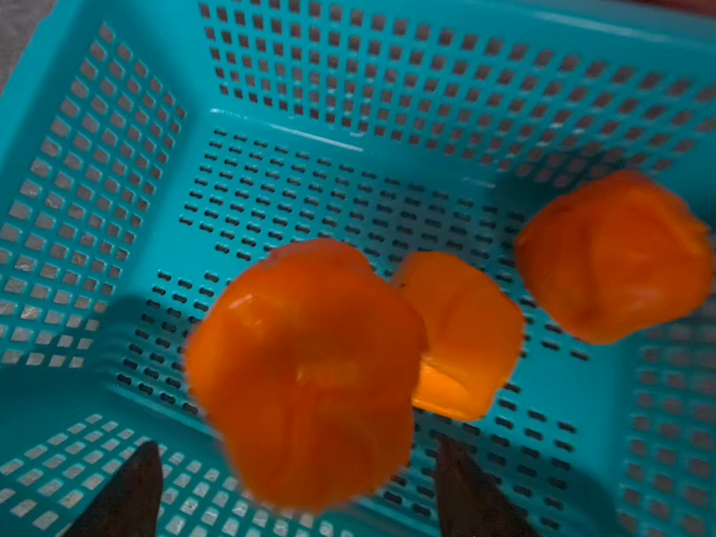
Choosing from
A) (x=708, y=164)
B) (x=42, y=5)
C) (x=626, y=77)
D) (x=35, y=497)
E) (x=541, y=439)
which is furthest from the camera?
(x=42, y=5)

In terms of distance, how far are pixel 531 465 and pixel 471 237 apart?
11.7 cm

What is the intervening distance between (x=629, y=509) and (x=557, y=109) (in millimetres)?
177

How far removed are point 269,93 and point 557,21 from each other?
154 millimetres

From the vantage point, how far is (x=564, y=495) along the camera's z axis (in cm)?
23.8

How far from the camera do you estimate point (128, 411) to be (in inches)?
8.98

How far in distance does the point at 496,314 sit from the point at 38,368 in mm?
231

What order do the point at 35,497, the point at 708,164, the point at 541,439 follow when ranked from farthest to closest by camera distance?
the point at 541,439
the point at 708,164
the point at 35,497

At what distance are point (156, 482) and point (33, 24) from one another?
1.245ft

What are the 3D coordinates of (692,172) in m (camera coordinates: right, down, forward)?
(0.151, -0.043, 0.215)

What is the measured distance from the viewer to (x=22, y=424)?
0.183 metres

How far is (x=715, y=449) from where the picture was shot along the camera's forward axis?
19.8 cm

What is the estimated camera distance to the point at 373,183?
26.6 centimetres

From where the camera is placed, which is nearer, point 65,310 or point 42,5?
point 65,310

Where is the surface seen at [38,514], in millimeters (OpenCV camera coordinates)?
(-125, 90, 149)

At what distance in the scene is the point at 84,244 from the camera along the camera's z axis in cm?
22.2

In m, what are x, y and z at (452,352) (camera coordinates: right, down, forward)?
(0.038, 0.032, 0.186)

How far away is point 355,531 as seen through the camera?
218 millimetres

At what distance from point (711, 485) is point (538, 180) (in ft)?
0.471

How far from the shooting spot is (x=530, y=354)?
0.249 metres

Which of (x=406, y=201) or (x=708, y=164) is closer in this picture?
(x=708, y=164)

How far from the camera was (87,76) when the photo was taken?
188 millimetres

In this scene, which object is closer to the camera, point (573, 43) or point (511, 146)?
point (573, 43)
